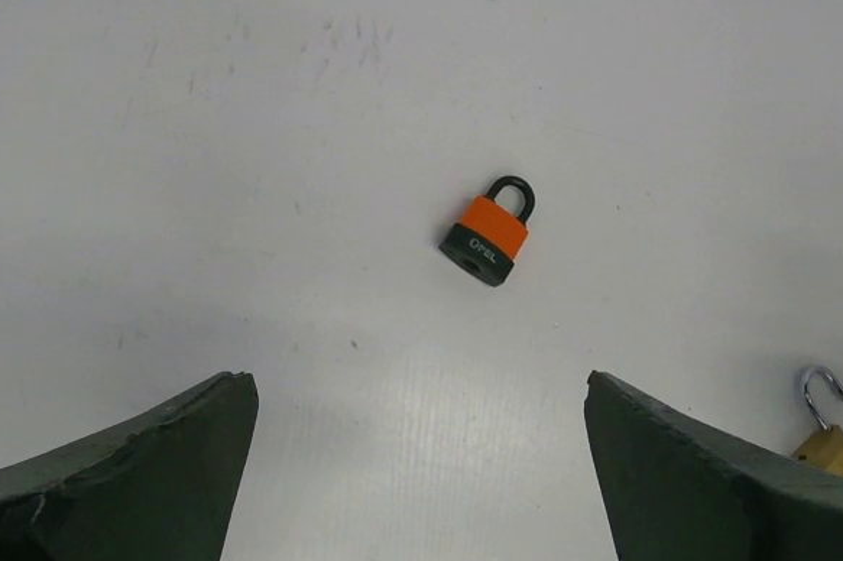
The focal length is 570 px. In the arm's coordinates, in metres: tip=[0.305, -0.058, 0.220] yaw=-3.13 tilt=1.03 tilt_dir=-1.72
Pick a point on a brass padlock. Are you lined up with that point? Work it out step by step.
Brass padlock: at (826, 450)
Spot straight below the gripper: (336, 385)
Offset right in the picture ≈ 0.345 m
Offset up in the picture ≈ -0.046 m
Picture right, in the arm's axes = (cos(yaw), sin(yaw)) = (cos(-3.13), sin(-3.13)) = (-1.000, -0.012)
Picture up, in the arm's axes = (-sin(yaw), cos(yaw)) = (0.012, -1.000)
Move = offset right · picture right + offset up · picture up = 0.345 · (-1.000, -0.012) + (-0.046) · (0.012, -1.000) = (-0.346, 0.042) m
Goal = tip + move = (0.305, -0.058) + (-0.346, 0.042) = (-0.041, -0.016) m
Distance to move = √((-0.346)² + 0.042²) = 0.349 m
Lined up (within 0.02 m)? 0.349 ≥ 0.02, so no
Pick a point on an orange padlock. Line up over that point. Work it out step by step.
Orange padlock: at (485, 240)
Spot straight below the gripper: (336, 385)
Offset right in the picture ≈ 0.086 m
Offset up in the picture ≈ 0.088 m
Picture right, in the arm's axes = (cos(yaw), sin(yaw)) = (cos(-3.13), sin(-3.13)) = (-1.000, -0.012)
Picture up, in the arm's axes = (-sin(yaw), cos(yaw)) = (0.012, -1.000)
Move = offset right · picture right + offset up · picture up = 0.086 · (-1.000, -0.012) + 0.088 · (0.012, -1.000) = (-0.085, -0.089) m
Goal = tip + move = (0.305, -0.058) + (-0.085, -0.089) = (0.220, -0.147) m
Distance to move = √((-0.085)² + (-0.089)²) = 0.123 m
Lined up before moving (within 0.02 m)? 0.123 ≥ 0.02, so no
